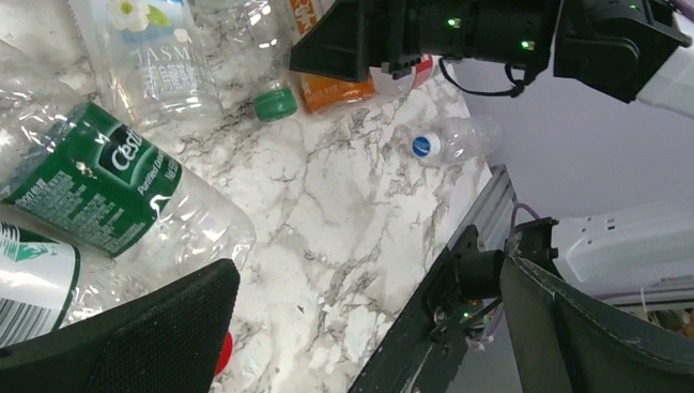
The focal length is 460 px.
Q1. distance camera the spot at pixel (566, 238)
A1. Roughly 49.4 centimetres.

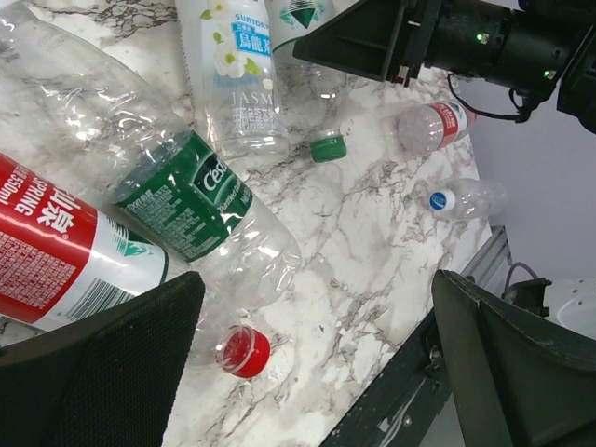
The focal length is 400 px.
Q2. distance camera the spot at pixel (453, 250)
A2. Roughly 62.1 centimetres.

